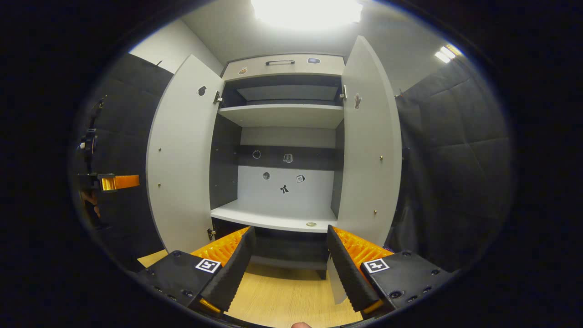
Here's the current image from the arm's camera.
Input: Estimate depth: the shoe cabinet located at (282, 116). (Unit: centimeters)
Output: 55 cm
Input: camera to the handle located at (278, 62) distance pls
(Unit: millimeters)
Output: 435 mm
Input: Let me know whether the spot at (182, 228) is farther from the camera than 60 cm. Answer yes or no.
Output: No
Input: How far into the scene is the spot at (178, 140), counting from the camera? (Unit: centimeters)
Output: 31 cm
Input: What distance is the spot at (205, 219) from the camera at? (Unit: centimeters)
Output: 44 cm
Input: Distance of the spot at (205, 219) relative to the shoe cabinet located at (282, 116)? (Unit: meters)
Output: 0.54 m
